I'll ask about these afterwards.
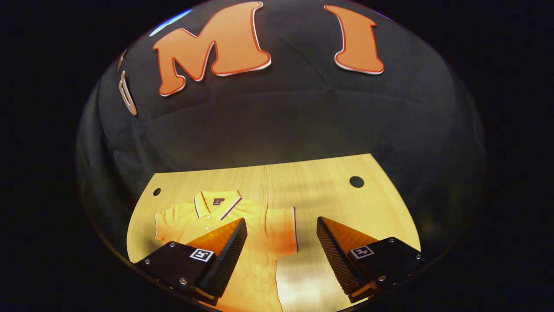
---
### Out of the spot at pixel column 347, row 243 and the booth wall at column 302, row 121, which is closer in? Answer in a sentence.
Of the spot at pixel column 347, row 243 and the booth wall at column 302, row 121, the shallower in depth is the spot at pixel column 347, row 243.

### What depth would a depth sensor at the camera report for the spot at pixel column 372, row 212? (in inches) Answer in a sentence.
The camera sees the spot at pixel column 372, row 212 at a depth of 10.8 inches.

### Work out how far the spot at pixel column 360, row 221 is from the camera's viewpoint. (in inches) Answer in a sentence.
The depth of the spot at pixel column 360, row 221 is 10.5 inches.

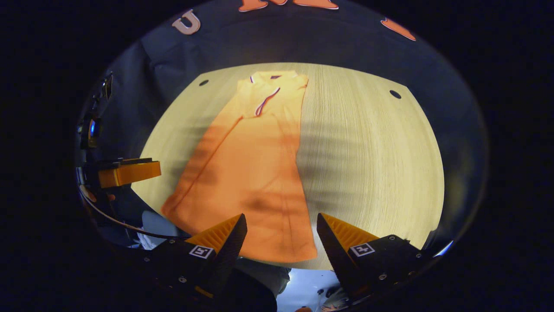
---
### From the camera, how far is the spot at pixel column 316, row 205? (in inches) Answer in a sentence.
The distance between the lens and the spot at pixel column 316, row 205 is 8.8 inches.

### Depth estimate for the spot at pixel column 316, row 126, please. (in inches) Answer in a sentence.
Along the camera's viewing axis, the spot at pixel column 316, row 126 is 11.8 inches out.

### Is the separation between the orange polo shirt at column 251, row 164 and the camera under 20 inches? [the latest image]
Yes.

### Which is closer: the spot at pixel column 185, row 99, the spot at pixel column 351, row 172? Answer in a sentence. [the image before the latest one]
Of the spot at pixel column 185, row 99 and the spot at pixel column 351, row 172, the one in front from the camera's view is the spot at pixel column 185, row 99.

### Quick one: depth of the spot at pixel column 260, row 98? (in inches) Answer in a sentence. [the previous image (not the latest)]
The camera sees the spot at pixel column 260, row 98 at a depth of 13.0 inches.

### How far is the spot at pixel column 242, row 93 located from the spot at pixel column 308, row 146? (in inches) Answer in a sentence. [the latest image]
The distance from the spot at pixel column 242, row 93 to the spot at pixel column 308, row 146 is 11.5 inches.

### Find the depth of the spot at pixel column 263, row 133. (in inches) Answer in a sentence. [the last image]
From the lens, the spot at pixel column 263, row 133 is about 11.8 inches away.

